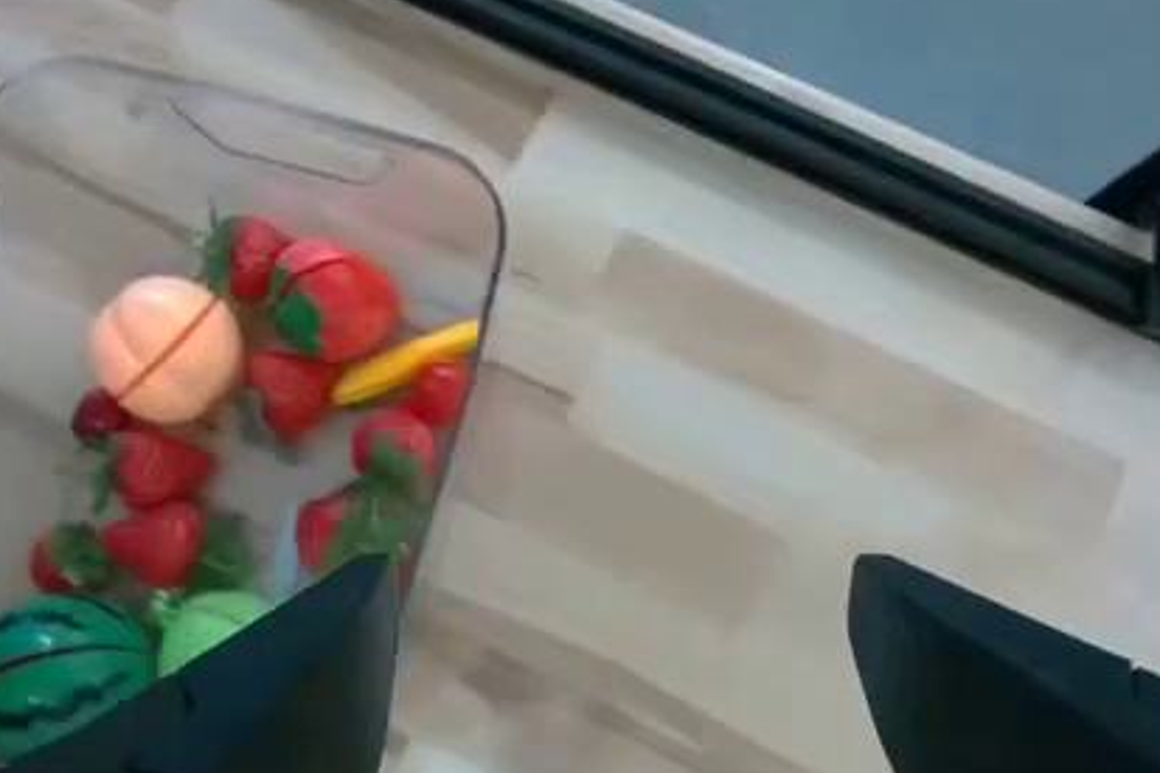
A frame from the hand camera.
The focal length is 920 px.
Between the small watermelon at column 57, row 661 and the small strawberry at column 290, row 380, what's the distance?
5 inches
Would the small strawberry at column 290, row 380 make it through a 2.8 inches-wide passage?
yes
